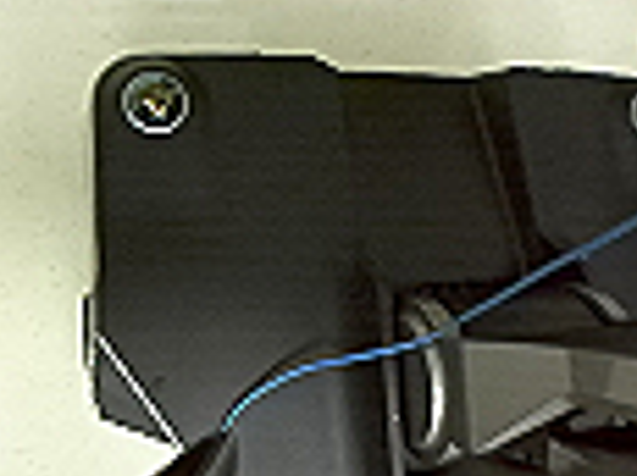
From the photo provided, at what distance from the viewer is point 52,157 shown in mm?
669

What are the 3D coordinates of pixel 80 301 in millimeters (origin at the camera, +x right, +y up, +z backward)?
(-316, -85, -658)

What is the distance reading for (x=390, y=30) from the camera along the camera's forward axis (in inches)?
32.82

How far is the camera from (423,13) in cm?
85.5

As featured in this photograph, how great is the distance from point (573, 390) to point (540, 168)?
1.033 ft

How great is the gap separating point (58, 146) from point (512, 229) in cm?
58.6

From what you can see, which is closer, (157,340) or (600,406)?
(600,406)

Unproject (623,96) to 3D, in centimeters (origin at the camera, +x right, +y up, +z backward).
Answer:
(34.5, 16.1, -58.0)

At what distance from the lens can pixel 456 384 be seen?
13.47 inches

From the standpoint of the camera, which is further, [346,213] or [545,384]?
[346,213]

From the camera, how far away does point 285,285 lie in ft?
1.386

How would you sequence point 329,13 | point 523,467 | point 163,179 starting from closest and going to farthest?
1. point 523,467
2. point 163,179
3. point 329,13

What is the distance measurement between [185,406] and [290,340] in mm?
96

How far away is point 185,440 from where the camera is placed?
1.250 ft

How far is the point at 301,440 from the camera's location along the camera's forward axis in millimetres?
397

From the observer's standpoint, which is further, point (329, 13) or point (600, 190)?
point (329, 13)

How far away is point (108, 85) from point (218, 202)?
0.135m

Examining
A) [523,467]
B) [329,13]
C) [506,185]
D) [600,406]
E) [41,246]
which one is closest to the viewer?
[600,406]

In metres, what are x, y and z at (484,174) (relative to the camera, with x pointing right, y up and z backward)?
(0.179, 0.069, -0.549)

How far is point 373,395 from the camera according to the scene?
1.294 ft

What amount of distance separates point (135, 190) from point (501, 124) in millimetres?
382

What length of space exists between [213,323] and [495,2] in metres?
0.800

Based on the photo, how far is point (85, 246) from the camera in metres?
0.667
